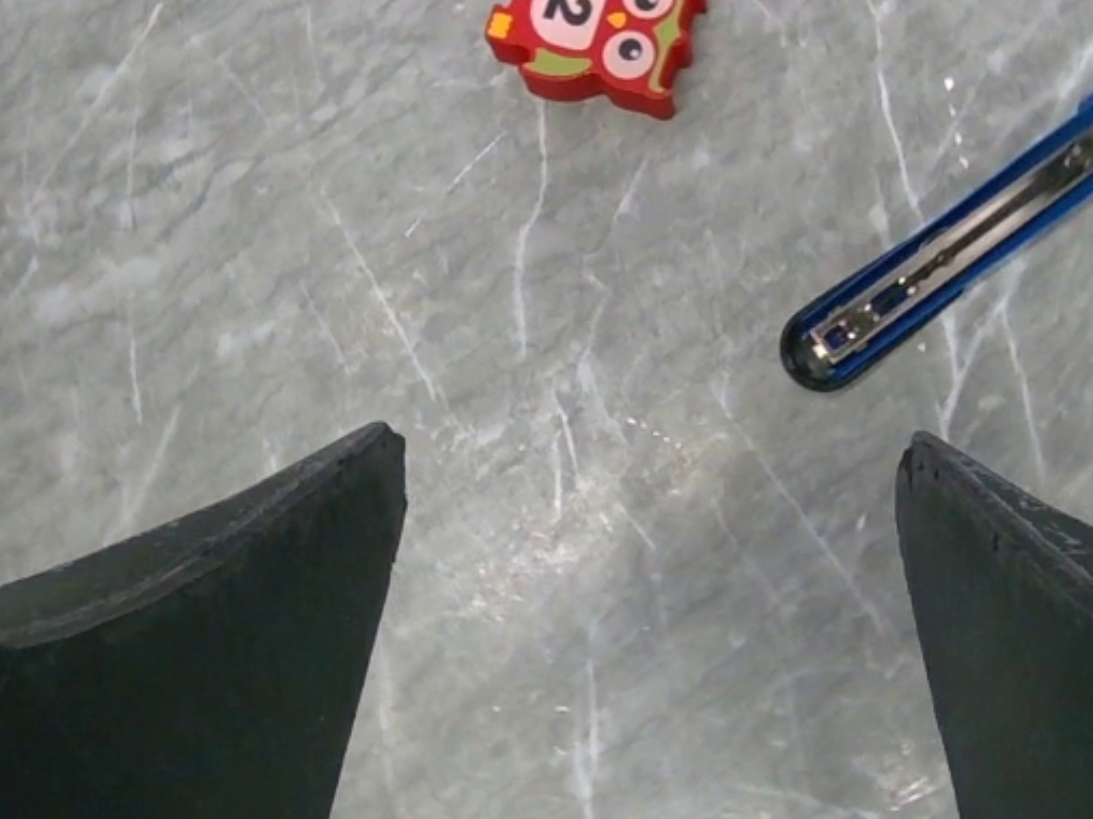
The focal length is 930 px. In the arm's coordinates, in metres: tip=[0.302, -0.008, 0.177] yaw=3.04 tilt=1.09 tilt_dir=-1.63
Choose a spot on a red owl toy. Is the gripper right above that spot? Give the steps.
Red owl toy: pixel (591, 31)
Where the gripper would land: (711, 490)
Offset right in the image ~ -0.041 m
Offset up in the image ~ 0.157 m
Image right, in the arm's axes = (cos(yaw), sin(yaw)) = (cos(3.04), sin(3.04)) = (-0.995, 0.101)
Image up, in the arm's axes = (-sin(yaw), cos(yaw)) = (-0.101, -0.995)
Move = offset right * image right + offset up * image up = -0.041 * (-0.995, 0.101) + 0.157 * (-0.101, -0.995) = (0.025, -0.160) m
New position = tip + move = (0.302, -0.008) + (0.025, -0.160) = (0.327, -0.168) m
Distance to move = sqrt(0.025**2 + (-0.160)**2) = 0.162 m
Lined up (within 0.02 m)? 0.162 >= 0.02, so no
